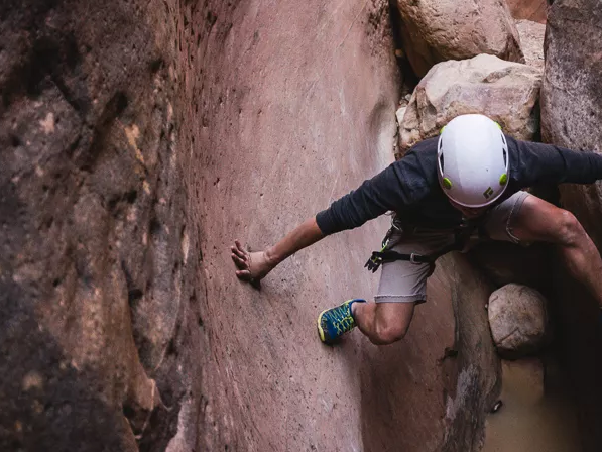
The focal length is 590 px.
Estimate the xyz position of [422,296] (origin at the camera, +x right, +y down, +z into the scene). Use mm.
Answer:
(571, 326, 2757)

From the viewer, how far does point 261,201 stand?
9.07 ft

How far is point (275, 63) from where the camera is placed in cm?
310

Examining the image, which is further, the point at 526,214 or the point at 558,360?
the point at 558,360

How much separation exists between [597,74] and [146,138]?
7.28ft

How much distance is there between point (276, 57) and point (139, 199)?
62.1 inches

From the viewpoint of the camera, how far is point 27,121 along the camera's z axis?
1.49m

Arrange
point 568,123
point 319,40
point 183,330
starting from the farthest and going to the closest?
point 319,40, point 568,123, point 183,330

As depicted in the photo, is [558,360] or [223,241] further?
[558,360]

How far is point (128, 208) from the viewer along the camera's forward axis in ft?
5.85

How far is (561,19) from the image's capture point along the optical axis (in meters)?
3.03

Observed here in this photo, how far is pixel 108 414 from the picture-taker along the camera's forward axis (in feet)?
4.95

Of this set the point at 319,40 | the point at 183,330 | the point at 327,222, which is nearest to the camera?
the point at 183,330

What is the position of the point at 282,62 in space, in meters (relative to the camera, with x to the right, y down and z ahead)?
(-0.10, -0.90, 3.16)

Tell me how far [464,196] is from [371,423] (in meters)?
1.32

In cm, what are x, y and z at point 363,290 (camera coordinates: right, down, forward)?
(36, 36, 335)

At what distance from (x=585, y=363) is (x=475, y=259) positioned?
96cm

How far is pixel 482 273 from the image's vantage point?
4027mm

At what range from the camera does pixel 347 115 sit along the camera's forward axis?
3698mm

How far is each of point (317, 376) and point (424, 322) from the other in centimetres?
92

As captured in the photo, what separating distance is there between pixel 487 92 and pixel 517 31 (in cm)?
129

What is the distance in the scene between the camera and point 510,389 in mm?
3755

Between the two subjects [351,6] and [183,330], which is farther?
[351,6]
